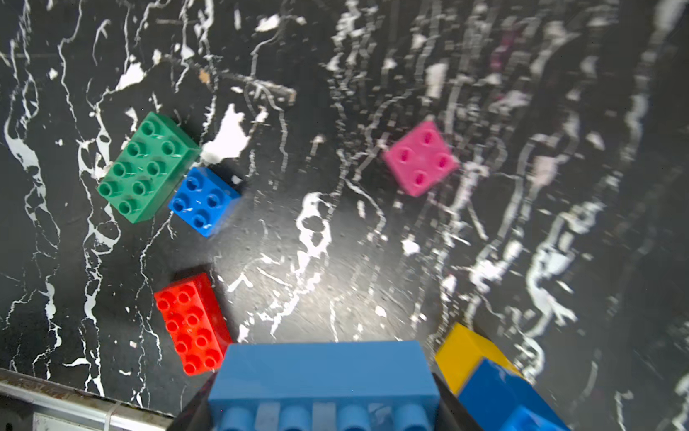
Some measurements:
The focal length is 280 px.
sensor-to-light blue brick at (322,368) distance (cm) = 7.5
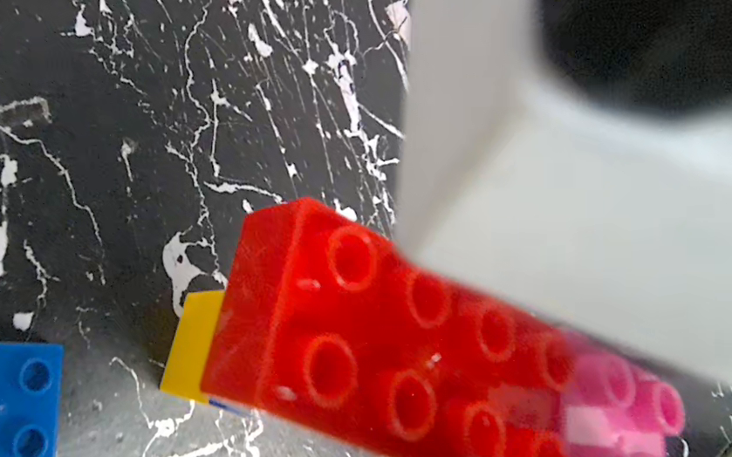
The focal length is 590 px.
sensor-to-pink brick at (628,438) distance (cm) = 12.8
